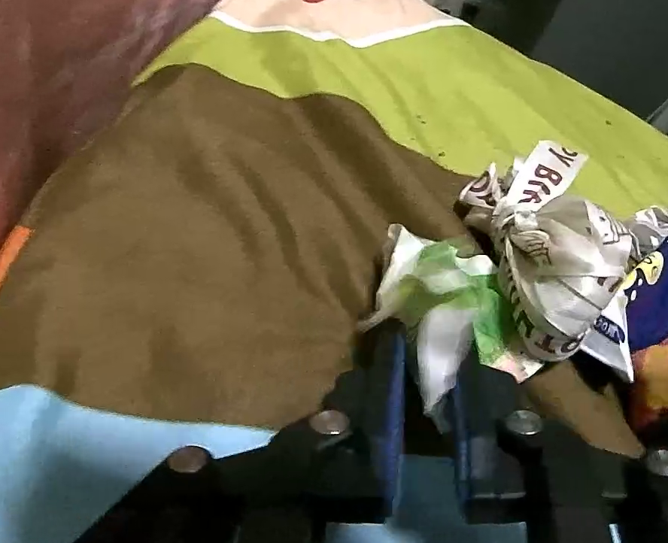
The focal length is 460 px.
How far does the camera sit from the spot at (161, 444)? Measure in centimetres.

9.9 centimetres.

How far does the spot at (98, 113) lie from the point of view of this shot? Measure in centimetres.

23.0 centimetres.

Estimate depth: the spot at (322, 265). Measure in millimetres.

142 millimetres.

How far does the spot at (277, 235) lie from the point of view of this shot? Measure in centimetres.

14.4 centimetres.

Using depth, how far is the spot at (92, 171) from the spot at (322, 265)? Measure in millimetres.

84 millimetres.

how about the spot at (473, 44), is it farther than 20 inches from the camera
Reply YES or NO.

NO.

